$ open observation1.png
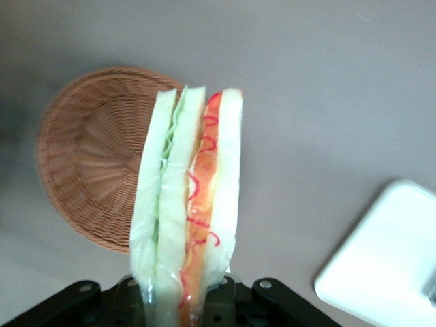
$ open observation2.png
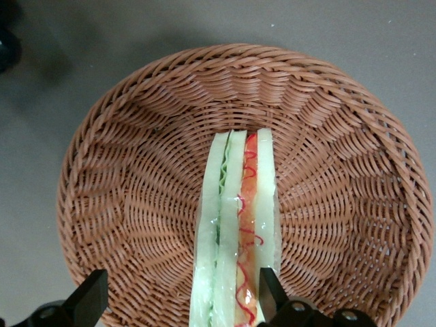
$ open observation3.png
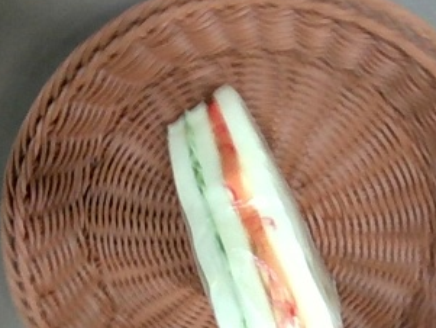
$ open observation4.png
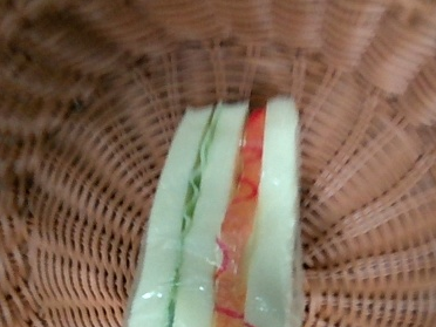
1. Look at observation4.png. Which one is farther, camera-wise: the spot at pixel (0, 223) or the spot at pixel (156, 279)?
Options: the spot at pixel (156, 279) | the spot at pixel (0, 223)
the spot at pixel (0, 223)
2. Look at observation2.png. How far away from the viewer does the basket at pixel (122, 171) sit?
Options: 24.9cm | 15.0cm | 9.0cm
24.9cm
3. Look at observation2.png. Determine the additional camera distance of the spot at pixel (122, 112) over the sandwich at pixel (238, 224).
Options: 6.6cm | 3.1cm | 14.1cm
3.1cm
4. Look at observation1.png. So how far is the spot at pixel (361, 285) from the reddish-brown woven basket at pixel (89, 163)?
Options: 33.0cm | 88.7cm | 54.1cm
54.1cm
